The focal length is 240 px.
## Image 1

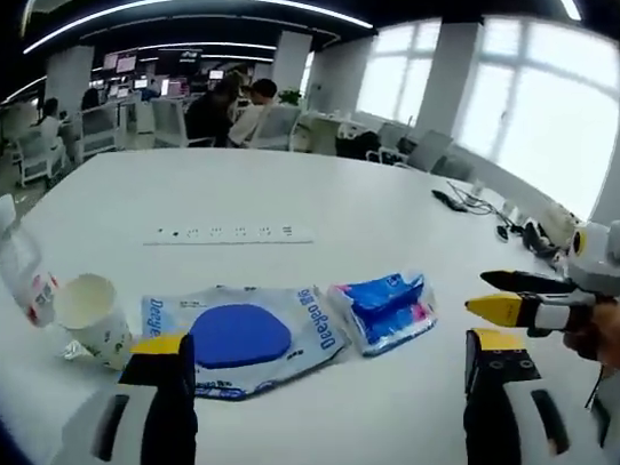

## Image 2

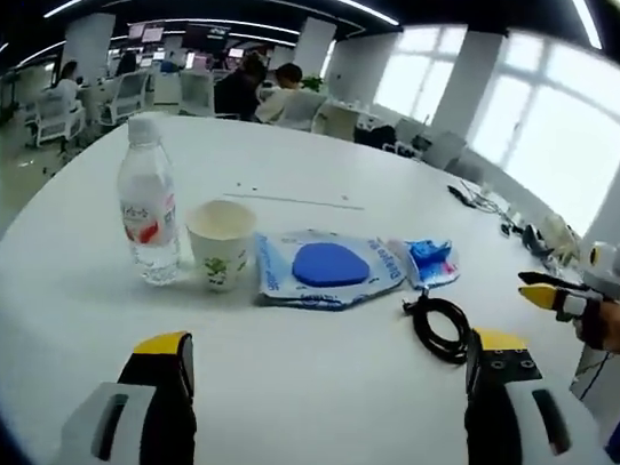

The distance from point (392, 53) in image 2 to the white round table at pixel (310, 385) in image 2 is 490.5 centimeters.
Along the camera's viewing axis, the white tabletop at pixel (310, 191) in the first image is 61.0 centimeters out.
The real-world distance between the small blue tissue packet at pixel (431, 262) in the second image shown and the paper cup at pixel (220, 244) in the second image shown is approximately 34.6 centimeters.
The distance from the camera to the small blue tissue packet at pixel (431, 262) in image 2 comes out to 38.5 centimeters.
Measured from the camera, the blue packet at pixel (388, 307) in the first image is 28.1 centimeters away.
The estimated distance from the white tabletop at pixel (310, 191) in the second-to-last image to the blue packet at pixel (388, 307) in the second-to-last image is 39.6 centimeters.
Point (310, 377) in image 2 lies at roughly 19.9 centimeters from the camera.
